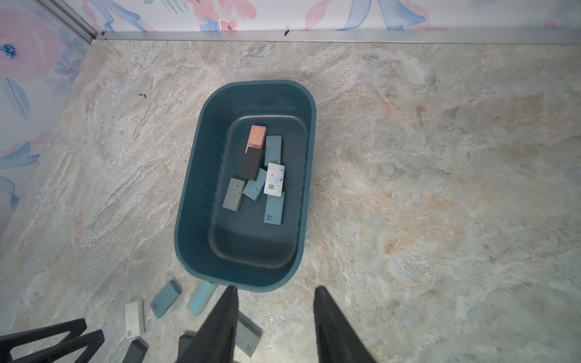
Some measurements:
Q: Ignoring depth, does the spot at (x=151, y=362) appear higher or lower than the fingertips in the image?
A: lower
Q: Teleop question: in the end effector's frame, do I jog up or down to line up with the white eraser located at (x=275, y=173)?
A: down
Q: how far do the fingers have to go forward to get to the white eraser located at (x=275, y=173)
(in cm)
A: ~20.4 cm
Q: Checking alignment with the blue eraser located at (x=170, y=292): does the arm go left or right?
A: left
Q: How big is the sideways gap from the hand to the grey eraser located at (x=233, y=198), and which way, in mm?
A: left by 69 mm
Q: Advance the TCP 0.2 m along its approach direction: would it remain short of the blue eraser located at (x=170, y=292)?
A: no
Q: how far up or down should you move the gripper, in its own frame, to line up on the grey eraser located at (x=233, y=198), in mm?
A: down by 71 mm
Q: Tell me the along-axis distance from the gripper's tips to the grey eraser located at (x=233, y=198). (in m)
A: ~0.201 m
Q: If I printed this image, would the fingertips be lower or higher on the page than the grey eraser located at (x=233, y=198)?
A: lower
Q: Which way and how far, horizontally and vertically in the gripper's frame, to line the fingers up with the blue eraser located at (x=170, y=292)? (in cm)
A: left by 15.8 cm, then down by 18.3 cm
